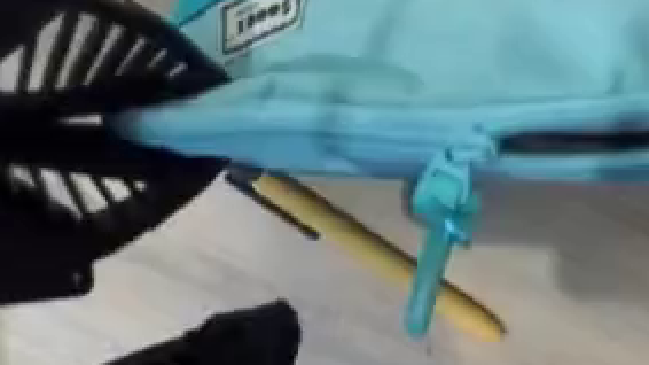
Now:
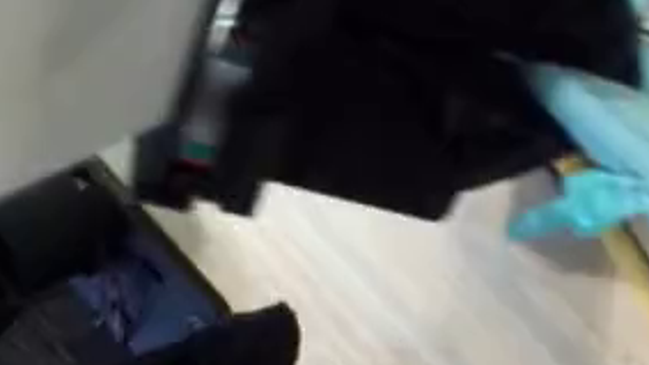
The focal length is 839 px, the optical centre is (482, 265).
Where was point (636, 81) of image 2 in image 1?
[217, 90]
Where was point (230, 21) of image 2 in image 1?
out of view
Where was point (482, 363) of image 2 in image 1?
out of view
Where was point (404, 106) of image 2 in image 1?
out of view
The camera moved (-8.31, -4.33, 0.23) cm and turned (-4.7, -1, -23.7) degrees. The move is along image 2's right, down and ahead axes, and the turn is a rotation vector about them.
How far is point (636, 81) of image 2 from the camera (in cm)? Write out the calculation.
Match in image 1: (217, 90)
Lens distortion: small
Corrected for the turn = (217, 90) rotated by (4.7, 1, 23.7) degrees = (335, -72)
Shift in x = 335 - 636 = -301 px
Pixels from centre = 335 - 482 = -147 px
Depth = (focal length * move right - pixels from centre * move ahead) / shift = (839 * (-8.31) - (-147) * 0.23) / (-301) = (-6972.09 - (-33.81)) / (-301) = -6938.28 / (-301) = 23.1 cm
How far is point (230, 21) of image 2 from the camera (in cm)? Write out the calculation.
Match in image 1: out of view, so can't triangulate
Depth ~ 16.6 cm
